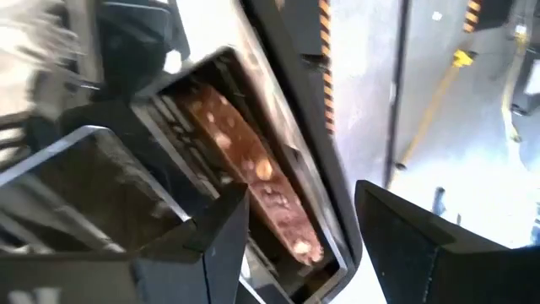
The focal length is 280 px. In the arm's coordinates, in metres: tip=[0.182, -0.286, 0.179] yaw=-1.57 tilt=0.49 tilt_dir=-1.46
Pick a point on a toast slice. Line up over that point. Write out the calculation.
Toast slice: at (252, 190)
Spot straight below the gripper: (286, 189)
Gap right in the image ≈ -0.015 m
Gap up in the image ≈ 0.002 m
Image right, in the arm's axes = (cos(yaw), sin(yaw)) = (cos(-1.57), sin(-1.57)) = (0.001, -1.000)
Image up, in the arm's axes = (-sin(yaw), cos(yaw)) = (1.000, 0.001)
Move = gap right × image right + gap up × image up = -0.015 × (0.001, -1.000) + 0.002 × (1.000, 0.001) = (0.002, 0.015) m
New position = tip + move = (0.182, -0.286) + (0.002, 0.015) = (0.184, -0.271) m
Distance to move = √(0.002² + 0.015²) = 0.015 m
Lined up before the move (within 0.02 m)? 0.015 < 0.02, so yes
